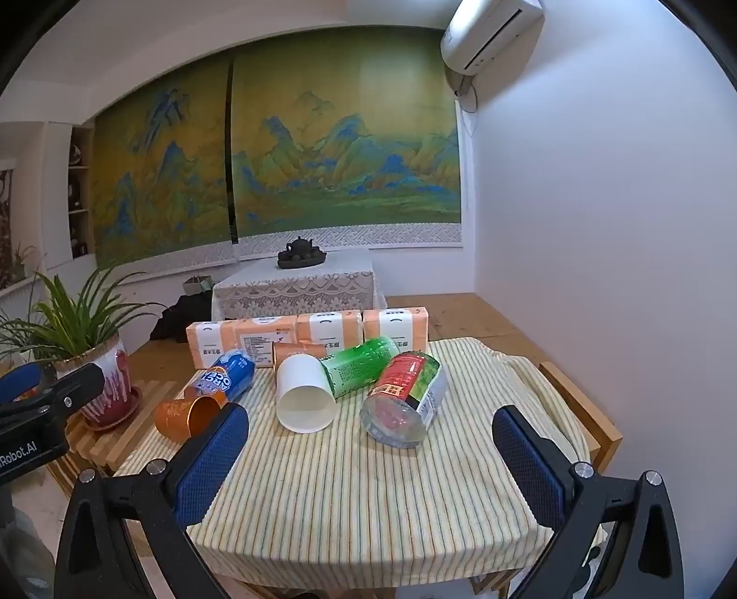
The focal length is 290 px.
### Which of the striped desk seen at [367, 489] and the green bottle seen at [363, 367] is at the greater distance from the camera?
The green bottle.

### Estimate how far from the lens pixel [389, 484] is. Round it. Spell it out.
Twenty-five centimetres.

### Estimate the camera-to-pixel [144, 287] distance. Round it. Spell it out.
One hundred seventy-six centimetres.

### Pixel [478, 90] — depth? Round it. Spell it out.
One hundred thirty-five centimetres.

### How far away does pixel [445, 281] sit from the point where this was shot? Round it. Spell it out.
One hundred eighty-seven centimetres.

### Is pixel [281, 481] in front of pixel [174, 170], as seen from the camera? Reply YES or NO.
YES.

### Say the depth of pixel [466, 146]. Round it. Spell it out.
One hundred sixty-one centimetres.

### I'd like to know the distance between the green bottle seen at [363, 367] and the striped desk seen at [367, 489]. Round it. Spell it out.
Nineteen centimetres.

